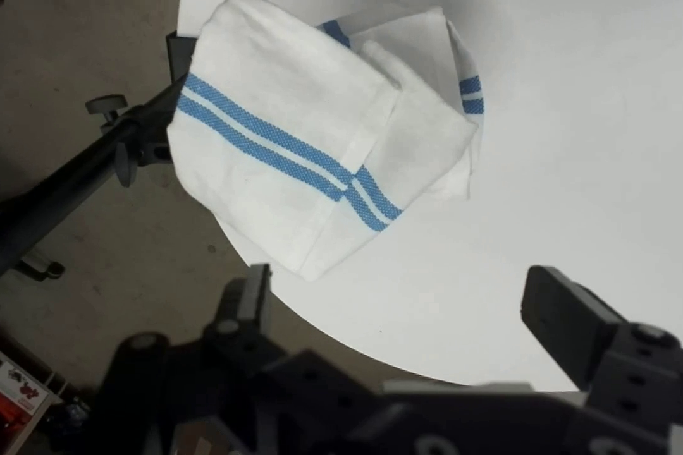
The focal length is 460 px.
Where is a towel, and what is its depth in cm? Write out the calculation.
Pixel: (314, 133)
Edges: (194, 53), (403, 209)
Apparent span = sqrt((403 - 194)^2 + (209 - 53)^2) = 261 px
Real span: about 15.7 cm
Distance = focal length * real span / apparent span = 460 * 15.7 / 261 = 27.7 cm
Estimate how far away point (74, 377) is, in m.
2.225
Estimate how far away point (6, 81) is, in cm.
137.1
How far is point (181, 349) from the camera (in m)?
0.115
